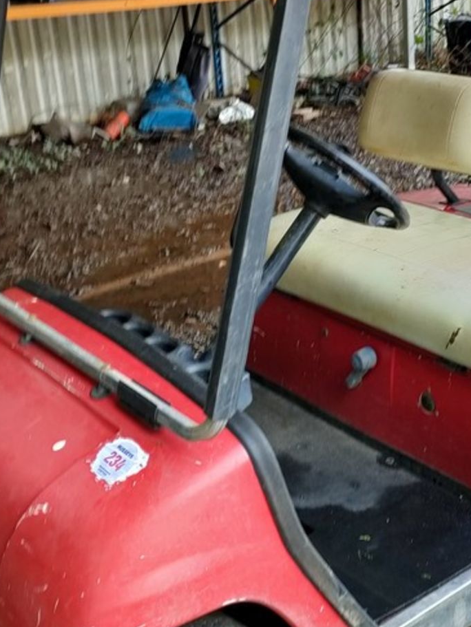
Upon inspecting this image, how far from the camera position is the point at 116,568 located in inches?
67.2

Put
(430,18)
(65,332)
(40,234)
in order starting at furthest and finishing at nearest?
(430,18)
(40,234)
(65,332)

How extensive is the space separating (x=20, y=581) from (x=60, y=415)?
14.0 inches

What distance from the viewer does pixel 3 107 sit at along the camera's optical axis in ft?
27.3

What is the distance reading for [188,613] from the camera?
5.87ft

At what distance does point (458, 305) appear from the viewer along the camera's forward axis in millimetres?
2399

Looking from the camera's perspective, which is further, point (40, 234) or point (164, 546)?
point (40, 234)

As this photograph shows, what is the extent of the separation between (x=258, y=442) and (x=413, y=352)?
0.79m

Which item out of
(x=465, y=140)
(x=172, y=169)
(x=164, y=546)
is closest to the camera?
(x=164, y=546)

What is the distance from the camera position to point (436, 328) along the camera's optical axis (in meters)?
2.39

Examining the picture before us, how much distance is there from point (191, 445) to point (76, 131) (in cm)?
671

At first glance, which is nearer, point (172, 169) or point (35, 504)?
point (35, 504)

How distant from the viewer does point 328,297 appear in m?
2.71

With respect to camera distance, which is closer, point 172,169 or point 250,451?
point 250,451

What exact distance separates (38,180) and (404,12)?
4.09 m

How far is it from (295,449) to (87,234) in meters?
3.67

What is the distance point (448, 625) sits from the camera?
7.23 feet

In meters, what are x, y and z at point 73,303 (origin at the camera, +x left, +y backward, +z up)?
(0.40, -2.38, 0.03)

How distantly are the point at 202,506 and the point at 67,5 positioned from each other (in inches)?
243

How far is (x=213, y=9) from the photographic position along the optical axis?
9235mm

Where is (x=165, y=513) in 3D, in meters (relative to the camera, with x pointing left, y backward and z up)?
(0.12, -1.74, -0.36)

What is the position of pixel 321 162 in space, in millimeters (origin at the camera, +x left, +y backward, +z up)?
(-225, -2443, 397)

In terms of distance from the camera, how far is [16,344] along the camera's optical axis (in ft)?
7.58
